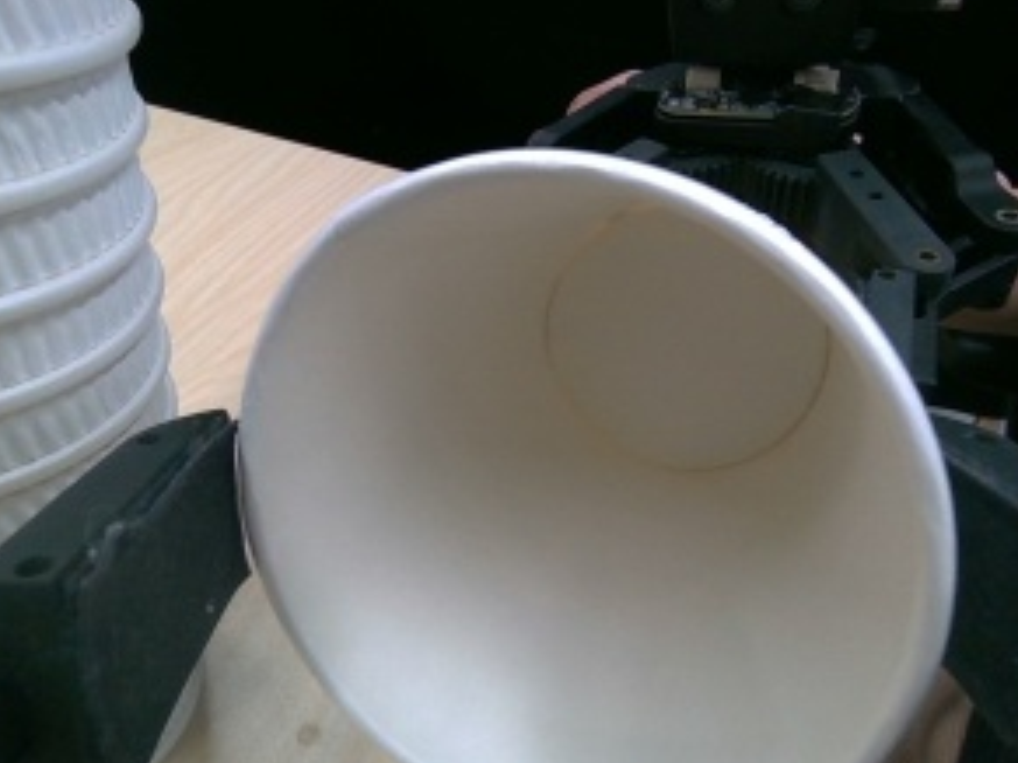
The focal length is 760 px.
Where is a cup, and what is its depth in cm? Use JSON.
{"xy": [575, 505], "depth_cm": 12.0}
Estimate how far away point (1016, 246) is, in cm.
14.9
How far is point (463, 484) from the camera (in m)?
0.11
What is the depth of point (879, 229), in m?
0.15
